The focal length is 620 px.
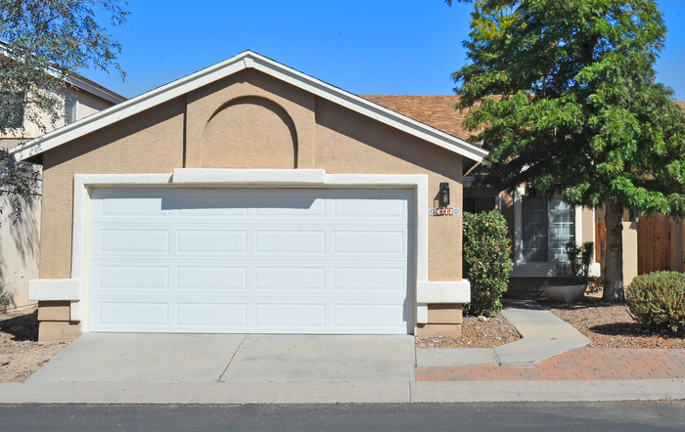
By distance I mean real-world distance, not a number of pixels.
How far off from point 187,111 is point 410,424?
5.95 m

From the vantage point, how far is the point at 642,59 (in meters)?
11.0

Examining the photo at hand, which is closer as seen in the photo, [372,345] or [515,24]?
[372,345]

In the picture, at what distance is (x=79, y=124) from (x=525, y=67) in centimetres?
775

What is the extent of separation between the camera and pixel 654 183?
1102 cm

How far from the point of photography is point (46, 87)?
9.86m

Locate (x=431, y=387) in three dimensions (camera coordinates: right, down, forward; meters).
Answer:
(1.04, 2.01, 7.21)

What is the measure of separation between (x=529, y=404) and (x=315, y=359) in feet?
9.84

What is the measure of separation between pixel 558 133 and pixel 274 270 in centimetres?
593

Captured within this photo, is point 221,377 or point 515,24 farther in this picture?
point 515,24

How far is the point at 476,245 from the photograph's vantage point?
10.8 m

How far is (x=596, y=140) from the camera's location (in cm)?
1025

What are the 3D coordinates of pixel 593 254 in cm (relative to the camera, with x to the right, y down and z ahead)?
(562, 87, 1381)

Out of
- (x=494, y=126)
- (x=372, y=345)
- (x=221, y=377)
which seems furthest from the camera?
(x=494, y=126)

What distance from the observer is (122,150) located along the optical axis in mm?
9617

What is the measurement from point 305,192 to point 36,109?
7.27 m

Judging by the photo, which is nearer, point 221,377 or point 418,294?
point 221,377

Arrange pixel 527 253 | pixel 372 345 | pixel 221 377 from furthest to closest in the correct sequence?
pixel 527 253
pixel 372 345
pixel 221 377

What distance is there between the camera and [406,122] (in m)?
9.33

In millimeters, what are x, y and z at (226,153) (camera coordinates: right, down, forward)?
(-1811, -971, 9633)

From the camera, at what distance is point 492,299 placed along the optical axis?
10789 millimetres

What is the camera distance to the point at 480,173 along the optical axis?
41.2 feet

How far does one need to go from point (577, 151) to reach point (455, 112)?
15.8ft
